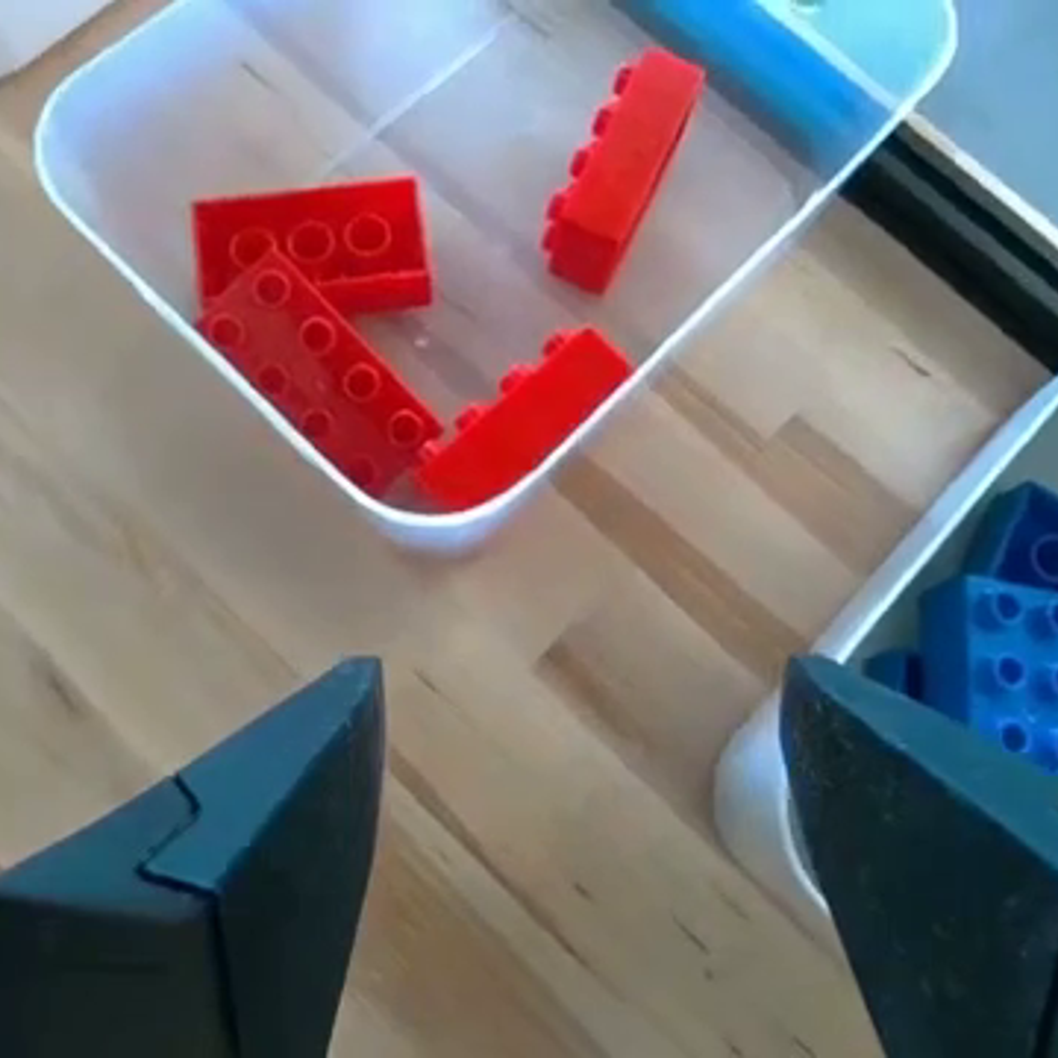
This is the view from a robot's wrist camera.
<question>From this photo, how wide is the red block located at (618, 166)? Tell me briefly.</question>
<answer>About 2.3 centimeters.</answer>
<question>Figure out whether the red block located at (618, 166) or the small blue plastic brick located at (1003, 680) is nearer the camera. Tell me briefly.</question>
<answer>The small blue plastic brick is nearer.</answer>
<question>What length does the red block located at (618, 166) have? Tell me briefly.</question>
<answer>Estimated 7.2 centimeters.</answer>
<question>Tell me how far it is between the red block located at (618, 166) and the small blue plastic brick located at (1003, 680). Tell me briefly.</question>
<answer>They're about 17.1 centimeters apart.</answer>
